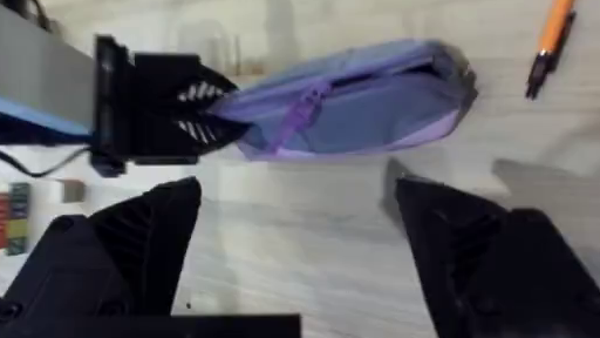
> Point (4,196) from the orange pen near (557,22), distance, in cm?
77.6 centimeters
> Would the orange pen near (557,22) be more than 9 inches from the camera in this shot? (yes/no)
Yes
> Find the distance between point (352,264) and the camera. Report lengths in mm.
399 millimeters
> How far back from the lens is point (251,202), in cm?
46.0 centimeters
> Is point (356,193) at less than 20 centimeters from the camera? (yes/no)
No
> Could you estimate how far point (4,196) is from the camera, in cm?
68.5 centimeters
